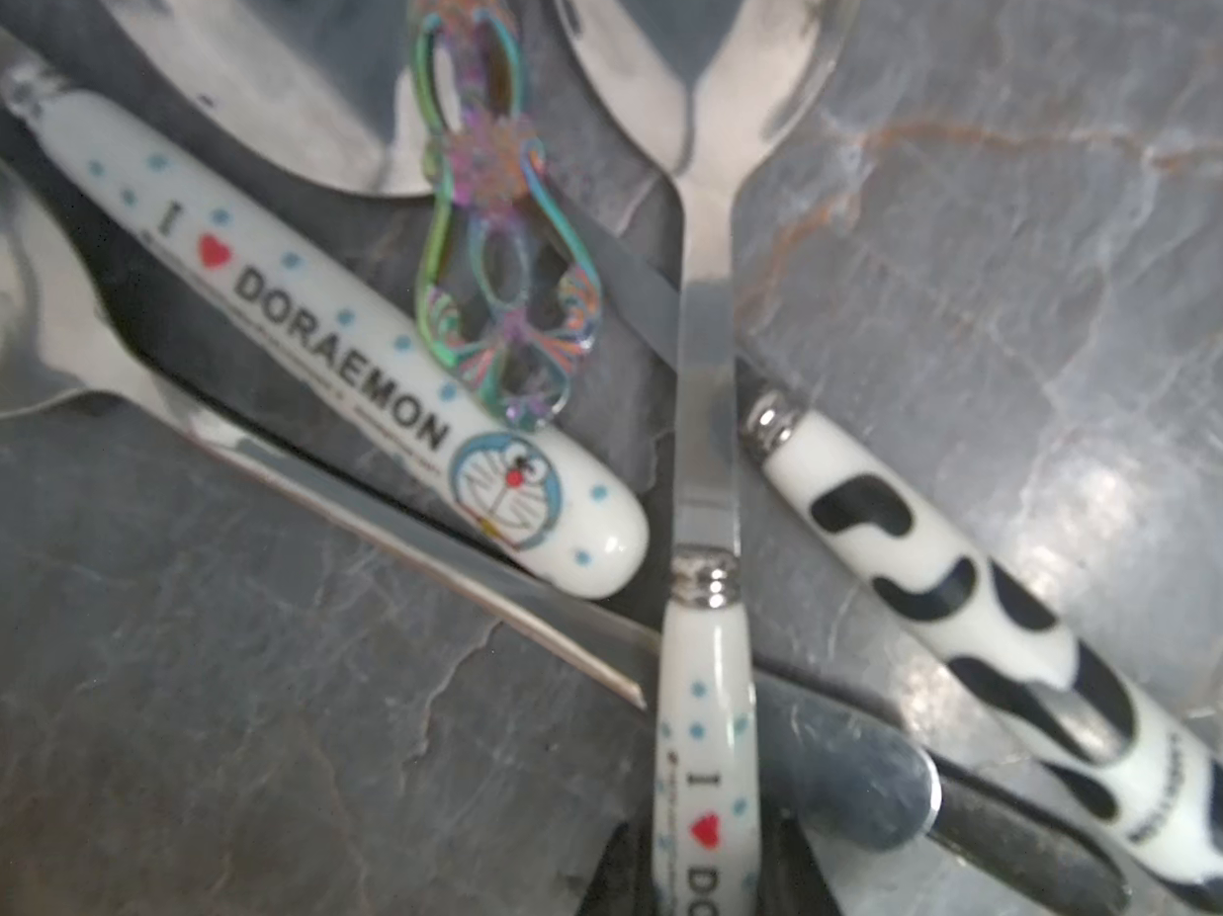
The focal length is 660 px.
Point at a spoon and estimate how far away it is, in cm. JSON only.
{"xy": [686, 82], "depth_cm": 7.8}
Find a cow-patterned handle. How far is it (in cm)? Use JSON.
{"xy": [1121, 753], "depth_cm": 7.9}
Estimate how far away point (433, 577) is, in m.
0.09
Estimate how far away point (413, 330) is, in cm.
7.9
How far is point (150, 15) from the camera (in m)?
0.07
